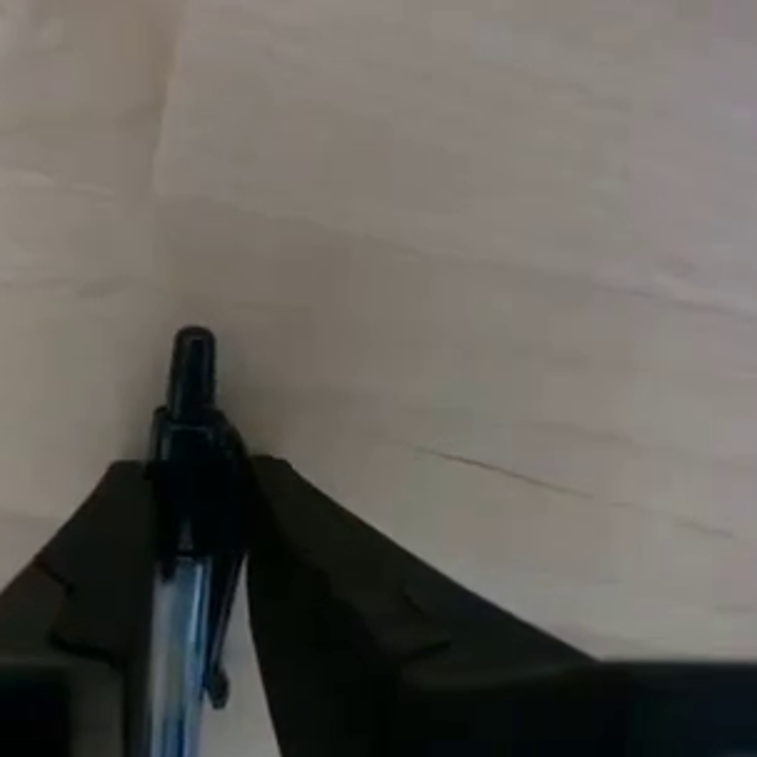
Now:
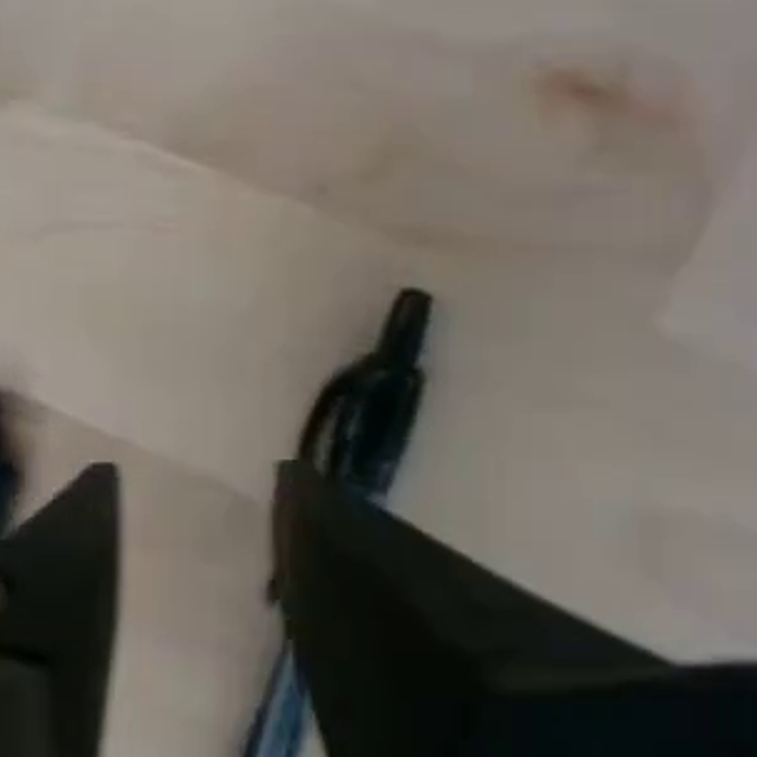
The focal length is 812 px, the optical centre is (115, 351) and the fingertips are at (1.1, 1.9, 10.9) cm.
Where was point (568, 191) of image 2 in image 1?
[29, 61]
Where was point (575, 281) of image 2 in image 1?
[66, 162]
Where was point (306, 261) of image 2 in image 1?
out of view
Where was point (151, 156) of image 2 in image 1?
out of view
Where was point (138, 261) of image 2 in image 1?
out of view
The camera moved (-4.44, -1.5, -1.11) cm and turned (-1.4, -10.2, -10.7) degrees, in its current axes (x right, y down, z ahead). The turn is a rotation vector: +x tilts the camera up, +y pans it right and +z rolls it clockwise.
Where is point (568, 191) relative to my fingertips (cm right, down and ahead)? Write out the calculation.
Match in image 1: (29, 61)
Lens distortion: small
With the camera's turn undone = (29, 61) rotated by (1.4, 10.2, 10.7) degrees = (231, 40)
Disparity in x = 231 - 568 = -337 px
Pixels from centre = 231 - 115 = 116 px
Depth = (focal length × move right - pixels from centre × move ahead) / disparity = (812 × (-4.44) - 116 × (-1.11)) / (-337) = (-3605.28 - (-128.76)) / (-337) = -3476.52 / (-337) = 10.3 cm
Right of the camera = (x - centre x) × depth / focal length = (568 - 115) × 10.3 / 812 = 5.7 cm
Down from the camera = (y - centre y) × depth / focal length = (191 - 351) × 10.3 / 812 = -2.0 cm
From the fingertips = (right, down, depth) - fingertips = (5.7, -2.0, 10.3) - (1.1, 1.9, 10.9) = (4.6, -3.9, -0.6) cm
Would the fingertips close on that exact spot? no
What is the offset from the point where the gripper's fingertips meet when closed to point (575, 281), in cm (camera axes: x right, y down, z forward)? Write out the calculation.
Match in image 1: (66, 162)
Lens distortion: small
With the camera's turn undone = (66, 162) rotated by (1.4, 10.2, 10.7) degrees = (249, 147)
Disparity in x = 249 - 575 = -326 px
Pixels from centre = 249 - 115 = 134 px
Depth = (focal length × move right - pixels from centre × move ahead) / disparity = (812 × (-4.44) - 134 × (-1.11)) / (-326) = (-3605.28 - (-148.74)) / (-326) = -3456.54 / (-326) = 10.6 cm
Right of the camera = (x - centre x) × depth / focal length = (575 - 115) × 10.6 / 812 = 6.0 cm
Down from the camera = (y - centre y) × depth / focal length = (281 - 351) × 10.6 / 812 = -0.9 cm
From the fingertips = (right, down, depth) - fingertips = (6.0, -0.9, 10.6) - (1.1, 1.9, 10.9) = (4.9, -2.8, -0.3) cm
Would the fingertips close on that exact spot? no
